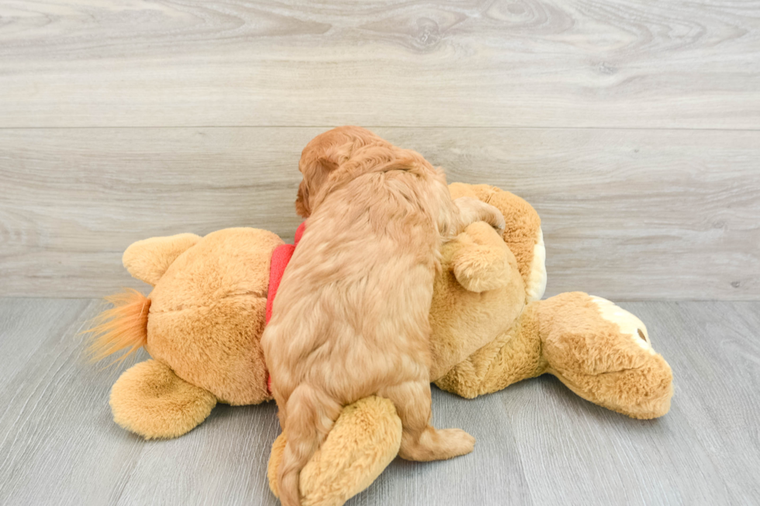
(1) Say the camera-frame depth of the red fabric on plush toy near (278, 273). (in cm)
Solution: Roughly 58.1 cm from the viewpoint.
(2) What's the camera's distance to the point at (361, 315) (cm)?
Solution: Approximately 48.4 cm.
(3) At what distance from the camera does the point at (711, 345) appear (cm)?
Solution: Depth: 70.4 cm.
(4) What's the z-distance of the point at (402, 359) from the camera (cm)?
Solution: Close to 49.1 cm.
